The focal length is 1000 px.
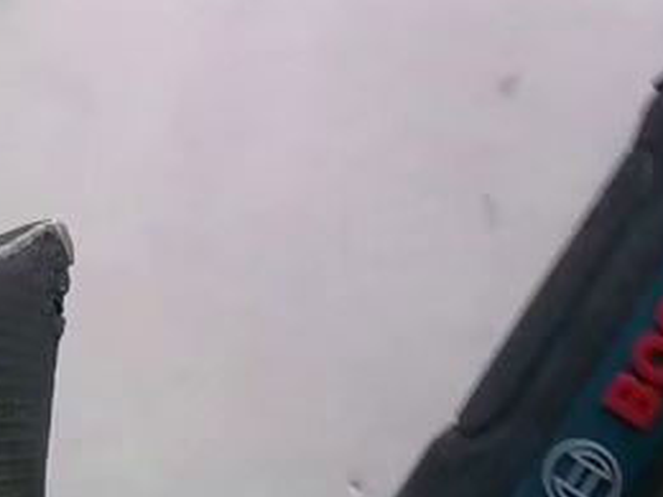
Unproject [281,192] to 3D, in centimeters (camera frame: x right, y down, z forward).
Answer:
(-1.0, -1.1, 19.8)

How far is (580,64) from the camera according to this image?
191 mm

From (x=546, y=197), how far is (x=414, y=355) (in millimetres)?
39

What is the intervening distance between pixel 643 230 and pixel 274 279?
0.239 ft

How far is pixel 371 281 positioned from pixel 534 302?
1.48 inches

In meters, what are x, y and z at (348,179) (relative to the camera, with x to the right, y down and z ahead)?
(0.003, -0.014, 0.196)

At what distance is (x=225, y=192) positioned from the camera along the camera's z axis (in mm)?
200

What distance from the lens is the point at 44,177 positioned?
8.12 inches

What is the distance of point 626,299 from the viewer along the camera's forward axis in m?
0.15

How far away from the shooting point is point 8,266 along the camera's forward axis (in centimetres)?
9.1

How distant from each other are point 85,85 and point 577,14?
102 mm

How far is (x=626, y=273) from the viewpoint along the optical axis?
0.506 feet

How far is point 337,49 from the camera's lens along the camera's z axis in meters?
0.20

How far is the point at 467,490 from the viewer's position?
0.513 ft

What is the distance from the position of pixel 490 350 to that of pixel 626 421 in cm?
3.8

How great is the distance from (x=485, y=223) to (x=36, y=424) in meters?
0.12

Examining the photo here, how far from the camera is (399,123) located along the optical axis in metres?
0.20

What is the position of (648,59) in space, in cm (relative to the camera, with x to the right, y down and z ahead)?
(6.1, -3.6, 18.8)
